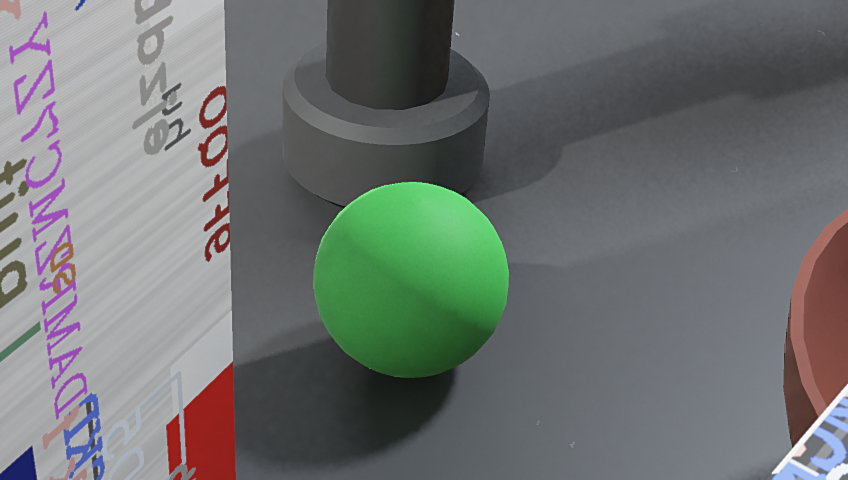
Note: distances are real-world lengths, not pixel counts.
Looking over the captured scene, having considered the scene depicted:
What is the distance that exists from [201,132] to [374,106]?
17.2cm

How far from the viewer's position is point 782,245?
493mm

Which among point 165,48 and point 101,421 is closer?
point 165,48

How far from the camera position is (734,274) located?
0.48m

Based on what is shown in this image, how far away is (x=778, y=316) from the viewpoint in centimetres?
46.3

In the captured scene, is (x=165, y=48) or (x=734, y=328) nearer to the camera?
(x=165, y=48)

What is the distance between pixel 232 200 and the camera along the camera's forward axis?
495mm

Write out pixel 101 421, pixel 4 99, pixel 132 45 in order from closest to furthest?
pixel 4 99 < pixel 132 45 < pixel 101 421

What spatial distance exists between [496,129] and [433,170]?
6.5 centimetres

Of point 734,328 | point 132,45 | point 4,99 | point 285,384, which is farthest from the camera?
point 734,328

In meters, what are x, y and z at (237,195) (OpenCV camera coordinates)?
(-0.064, -0.015, 0.497)

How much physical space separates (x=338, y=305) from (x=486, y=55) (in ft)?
0.69

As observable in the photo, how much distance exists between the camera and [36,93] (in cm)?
25.9

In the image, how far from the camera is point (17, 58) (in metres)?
0.25

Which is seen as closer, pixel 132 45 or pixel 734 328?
pixel 132 45

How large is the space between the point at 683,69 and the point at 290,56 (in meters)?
0.16

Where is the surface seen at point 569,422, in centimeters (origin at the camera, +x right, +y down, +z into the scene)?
(4.2, 5.3, 41.8)

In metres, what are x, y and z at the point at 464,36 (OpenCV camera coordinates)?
(0.017, -0.084, 0.597)

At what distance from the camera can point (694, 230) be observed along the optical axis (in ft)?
1.63

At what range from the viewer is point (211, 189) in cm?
32.5

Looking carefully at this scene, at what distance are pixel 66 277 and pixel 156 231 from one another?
2.9 centimetres

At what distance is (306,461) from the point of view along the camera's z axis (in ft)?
1.31

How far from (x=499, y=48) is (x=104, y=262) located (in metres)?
0.32
